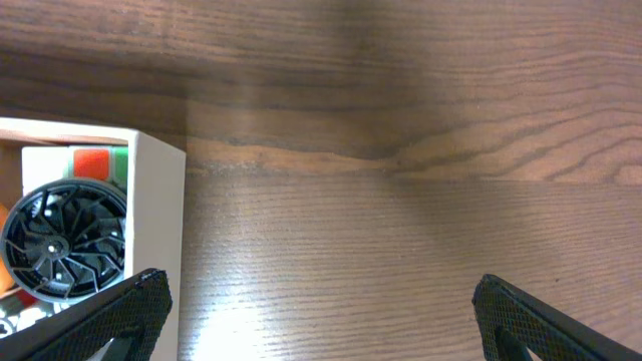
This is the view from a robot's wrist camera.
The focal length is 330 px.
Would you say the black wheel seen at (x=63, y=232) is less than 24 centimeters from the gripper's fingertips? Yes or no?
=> Yes.
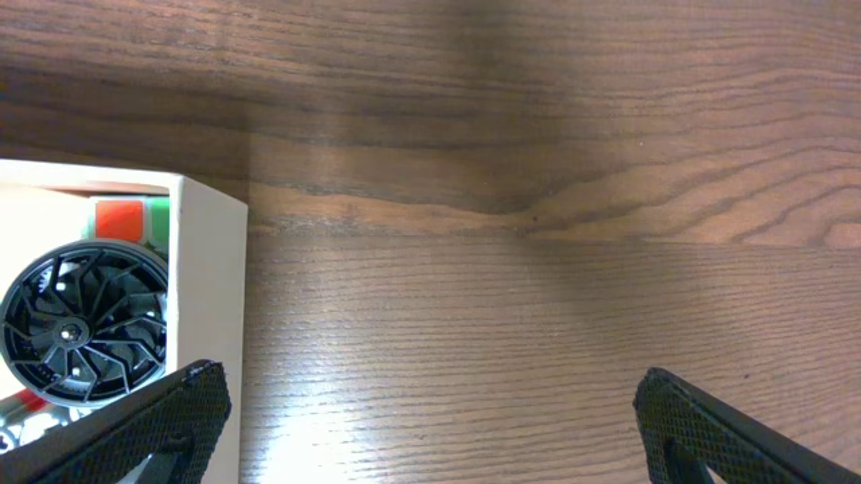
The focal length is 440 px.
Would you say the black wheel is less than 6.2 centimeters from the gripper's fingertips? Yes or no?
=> No.
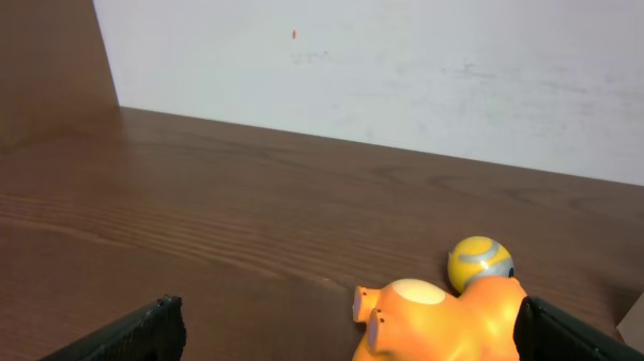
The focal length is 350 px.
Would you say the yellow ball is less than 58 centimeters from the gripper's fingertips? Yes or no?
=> Yes.
